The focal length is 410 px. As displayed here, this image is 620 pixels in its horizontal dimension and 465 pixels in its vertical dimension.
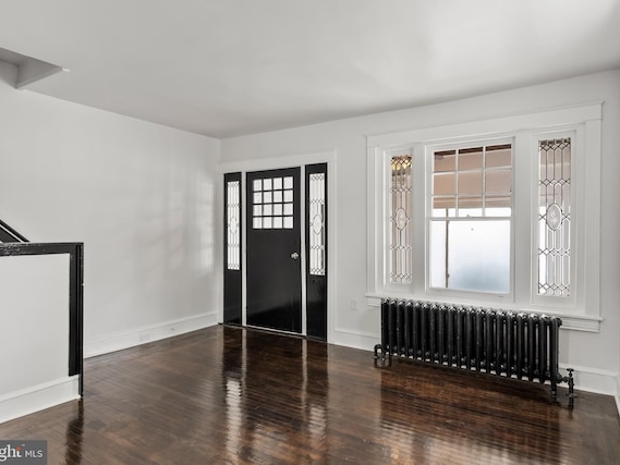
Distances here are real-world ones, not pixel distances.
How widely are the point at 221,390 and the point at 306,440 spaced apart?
3.70 feet

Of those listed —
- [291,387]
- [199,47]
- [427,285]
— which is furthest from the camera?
[427,285]

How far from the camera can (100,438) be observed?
2761 mm

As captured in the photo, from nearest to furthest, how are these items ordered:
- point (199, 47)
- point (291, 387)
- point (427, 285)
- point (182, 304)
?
1. point (199, 47)
2. point (291, 387)
3. point (427, 285)
4. point (182, 304)

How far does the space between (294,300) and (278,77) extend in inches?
114

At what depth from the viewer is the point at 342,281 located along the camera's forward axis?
5.01 meters

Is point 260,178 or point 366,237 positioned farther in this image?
point 260,178

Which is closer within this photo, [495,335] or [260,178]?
[495,335]

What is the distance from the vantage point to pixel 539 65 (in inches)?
129

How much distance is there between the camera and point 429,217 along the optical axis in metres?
4.42

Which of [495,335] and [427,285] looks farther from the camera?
[427,285]

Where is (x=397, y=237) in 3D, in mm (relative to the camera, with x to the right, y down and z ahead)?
(1013, 63, 4714)

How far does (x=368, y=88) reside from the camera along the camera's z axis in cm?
386

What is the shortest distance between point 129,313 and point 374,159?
11.3ft

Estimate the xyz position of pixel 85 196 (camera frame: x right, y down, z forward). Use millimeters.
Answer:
(-2475, -397, 4573)

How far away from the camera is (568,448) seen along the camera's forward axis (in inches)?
103

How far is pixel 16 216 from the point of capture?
13.2ft

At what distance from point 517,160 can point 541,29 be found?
1.43 metres

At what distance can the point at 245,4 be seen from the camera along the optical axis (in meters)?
2.44

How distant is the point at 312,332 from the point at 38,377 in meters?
2.94

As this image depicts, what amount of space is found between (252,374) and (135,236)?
7.67ft

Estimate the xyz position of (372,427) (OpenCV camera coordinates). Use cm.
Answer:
(44, 138, 288)

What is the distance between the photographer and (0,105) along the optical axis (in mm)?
3914
